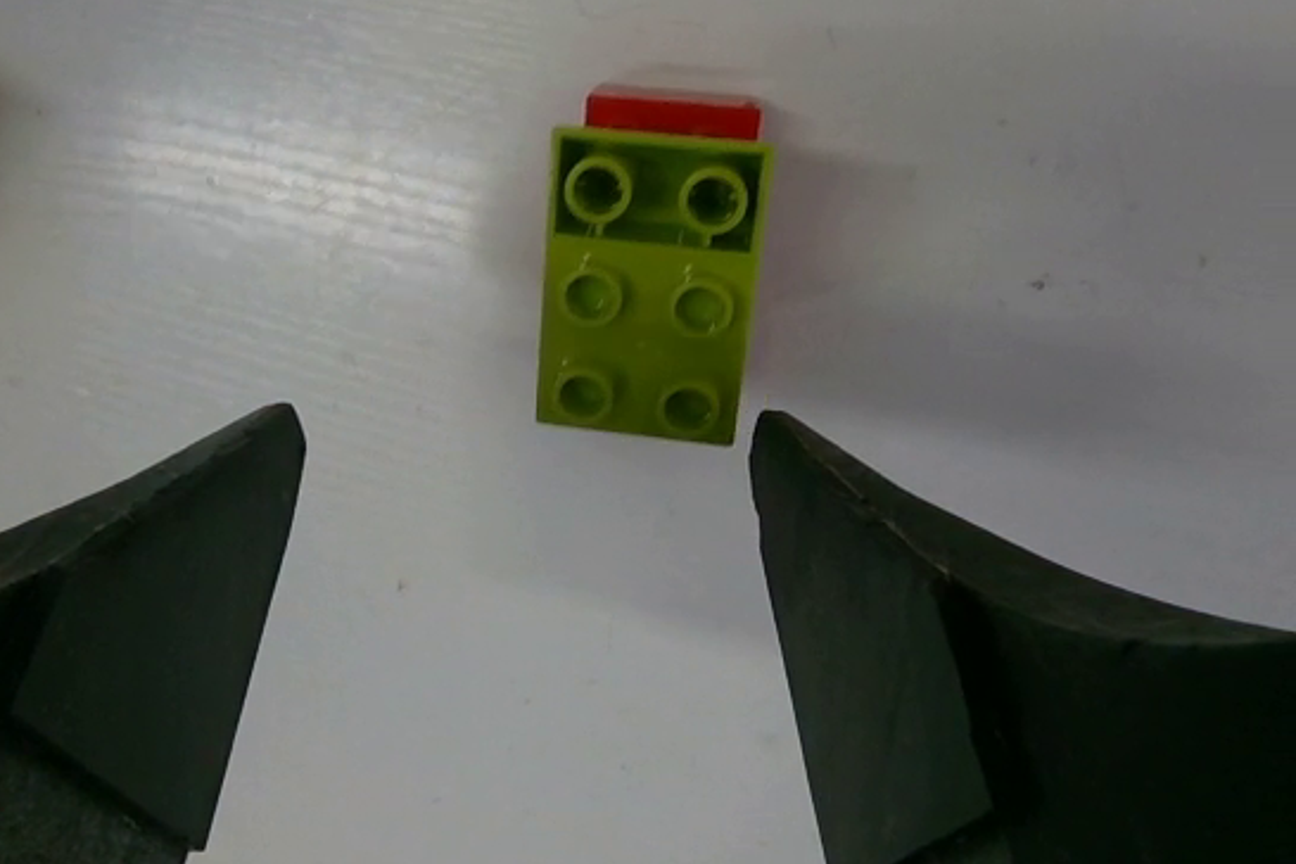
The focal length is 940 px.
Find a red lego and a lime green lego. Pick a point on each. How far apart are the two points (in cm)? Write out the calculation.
Red lego: pixel (627, 110), depth ≈ 16.7 cm
Lime green lego: pixel (656, 217), depth ≈ 14.4 cm
Offset across the image ≈ 2.2 cm
Depth offset = 16.7 - 14.4 = 2.3 cm
Distance = sqrt(offset across the image^2 + depth offset^2) = sqrt(2.2^2 + 2.3^2) = 3.2 cm
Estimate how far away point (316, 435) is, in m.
0.221
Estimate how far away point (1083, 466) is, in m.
0.193
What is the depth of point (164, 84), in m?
0.197
